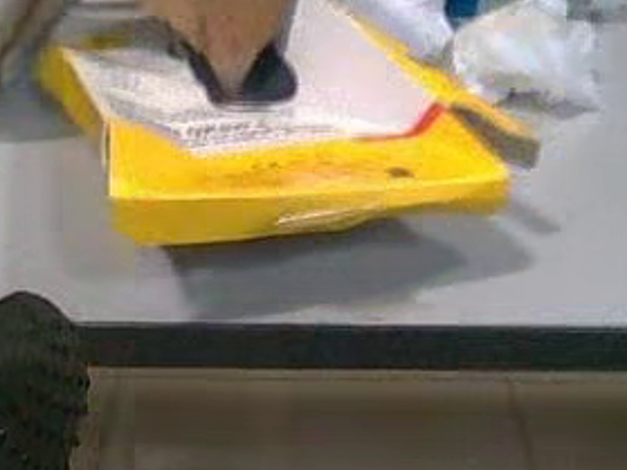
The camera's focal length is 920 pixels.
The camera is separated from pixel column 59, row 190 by 30.3 centimeters.
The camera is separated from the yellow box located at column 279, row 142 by 26.1 centimeters.
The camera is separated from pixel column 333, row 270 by 26.7 centimeters.
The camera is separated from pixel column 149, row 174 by 22.9 centimeters.
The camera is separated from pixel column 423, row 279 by 26.5 centimeters.
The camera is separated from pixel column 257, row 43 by 31.2 centimeters.
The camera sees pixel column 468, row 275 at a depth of 26.7 centimeters.
